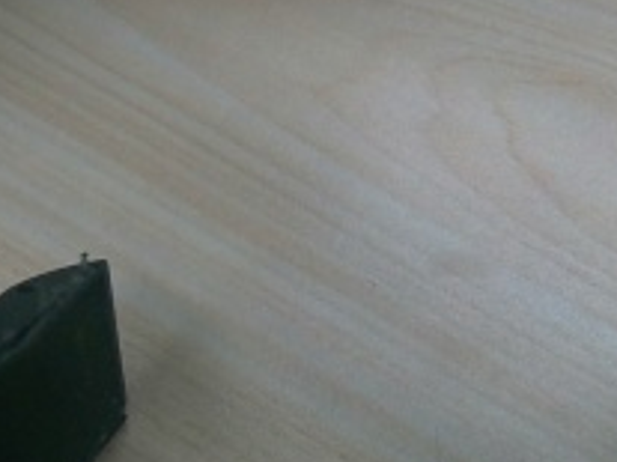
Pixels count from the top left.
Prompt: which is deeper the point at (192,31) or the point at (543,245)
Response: The point at (192,31).

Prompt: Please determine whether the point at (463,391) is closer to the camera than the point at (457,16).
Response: Yes.

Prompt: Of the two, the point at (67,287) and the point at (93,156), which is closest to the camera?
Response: The point at (67,287).

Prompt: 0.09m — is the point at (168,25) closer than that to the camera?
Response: No.

